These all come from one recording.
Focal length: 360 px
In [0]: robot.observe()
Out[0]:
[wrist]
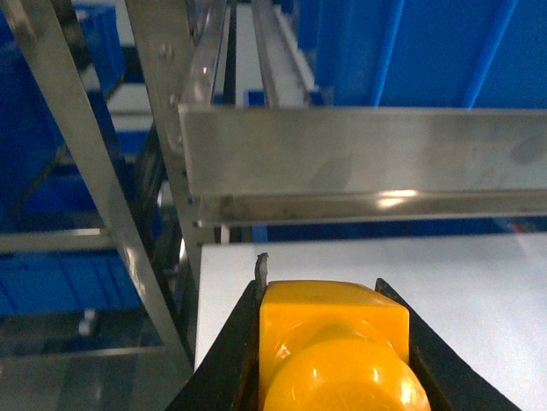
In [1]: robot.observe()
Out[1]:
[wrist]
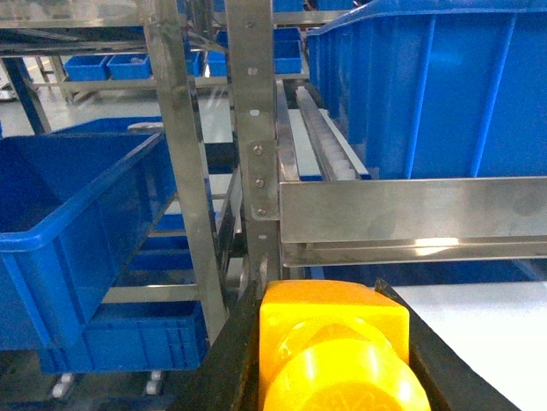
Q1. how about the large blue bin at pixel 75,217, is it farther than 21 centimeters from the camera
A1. yep

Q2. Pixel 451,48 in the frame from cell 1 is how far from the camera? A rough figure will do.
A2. In camera coordinates, pixel 451,48 in the frame from cell 1 has a depth of 30 centimeters.

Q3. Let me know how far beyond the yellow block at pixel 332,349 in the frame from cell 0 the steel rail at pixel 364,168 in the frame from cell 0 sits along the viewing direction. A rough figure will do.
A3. The range offset of the steel rail at pixel 364,168 in the frame from cell 0 beyond the yellow block at pixel 332,349 in the frame from cell 0 is 20 centimeters.

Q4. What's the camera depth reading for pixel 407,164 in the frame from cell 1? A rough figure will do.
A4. The picture puts pixel 407,164 in the frame from cell 1 at a depth of 34 centimeters.

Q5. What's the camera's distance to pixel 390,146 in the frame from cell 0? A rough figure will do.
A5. The depth of pixel 390,146 in the frame from cell 0 is 25 centimeters.

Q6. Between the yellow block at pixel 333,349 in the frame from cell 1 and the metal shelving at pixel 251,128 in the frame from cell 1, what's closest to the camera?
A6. Between the yellow block at pixel 333,349 in the frame from cell 1 and the metal shelving at pixel 251,128 in the frame from cell 1, the lens is nearest to the yellow block.

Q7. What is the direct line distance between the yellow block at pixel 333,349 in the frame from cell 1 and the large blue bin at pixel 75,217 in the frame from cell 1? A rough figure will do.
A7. From the yellow block at pixel 333,349 in the frame from cell 1 to the large blue bin at pixel 75,217 in the frame from cell 1 it is 46 centimeters.

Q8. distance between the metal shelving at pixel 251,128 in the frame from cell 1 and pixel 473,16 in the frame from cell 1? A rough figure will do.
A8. Measured point to point, the metal shelving at pixel 251,128 in the frame from cell 1 and pixel 473,16 in the frame from cell 1 are 25 centimeters apart.

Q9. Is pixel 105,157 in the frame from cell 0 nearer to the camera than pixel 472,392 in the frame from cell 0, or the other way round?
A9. When pixel 472,392 in the frame from cell 0 and pixel 105,157 in the frame from cell 0 are compared by distance to the camera, the closer is pixel 472,392 in the frame from cell 0.

